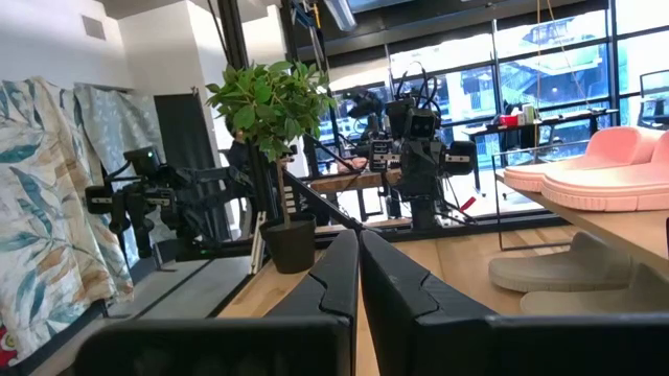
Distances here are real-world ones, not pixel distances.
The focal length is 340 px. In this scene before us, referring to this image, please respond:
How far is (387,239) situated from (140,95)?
356.3 cm

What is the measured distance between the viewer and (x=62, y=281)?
2210mm

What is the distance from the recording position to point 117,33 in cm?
337.7

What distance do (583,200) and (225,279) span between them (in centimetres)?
74.6

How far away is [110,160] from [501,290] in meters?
3.17

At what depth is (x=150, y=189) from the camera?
81.5cm

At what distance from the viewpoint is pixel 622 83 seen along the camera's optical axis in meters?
3.58

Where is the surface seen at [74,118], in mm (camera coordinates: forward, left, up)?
(2533, 1953, 526)

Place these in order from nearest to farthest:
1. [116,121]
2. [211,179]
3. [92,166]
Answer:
[211,179], [92,166], [116,121]

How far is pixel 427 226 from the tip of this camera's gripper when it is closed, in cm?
68.3

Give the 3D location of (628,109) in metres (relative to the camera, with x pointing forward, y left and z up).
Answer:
(3.567, -3.137, 0.841)

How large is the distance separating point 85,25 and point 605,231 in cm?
391.3

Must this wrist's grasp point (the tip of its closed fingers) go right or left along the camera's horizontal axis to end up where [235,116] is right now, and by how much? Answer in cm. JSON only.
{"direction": "left", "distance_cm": 18.5}

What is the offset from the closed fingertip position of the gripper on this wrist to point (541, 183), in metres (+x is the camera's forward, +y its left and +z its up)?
(0.292, -0.237, 0.024)

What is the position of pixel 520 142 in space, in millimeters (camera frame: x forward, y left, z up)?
(3561, -1966, 483)

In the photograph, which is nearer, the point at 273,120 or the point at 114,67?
the point at 273,120

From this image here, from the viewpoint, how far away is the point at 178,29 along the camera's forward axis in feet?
10.96

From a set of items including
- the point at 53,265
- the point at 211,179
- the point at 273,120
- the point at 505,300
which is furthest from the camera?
the point at 53,265

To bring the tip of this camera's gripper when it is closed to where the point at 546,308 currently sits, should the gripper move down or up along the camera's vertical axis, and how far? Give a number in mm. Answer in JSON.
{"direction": "down", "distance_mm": 124}

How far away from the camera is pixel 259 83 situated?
1.975 ft

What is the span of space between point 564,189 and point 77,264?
2912 millimetres

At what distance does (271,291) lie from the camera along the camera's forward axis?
61.9 cm

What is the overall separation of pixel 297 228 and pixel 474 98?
3.79 m

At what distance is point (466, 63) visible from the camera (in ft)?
12.53

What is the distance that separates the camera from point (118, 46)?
334.2 cm

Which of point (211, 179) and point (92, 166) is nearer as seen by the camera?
point (211, 179)

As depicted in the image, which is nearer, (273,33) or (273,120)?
(273,120)
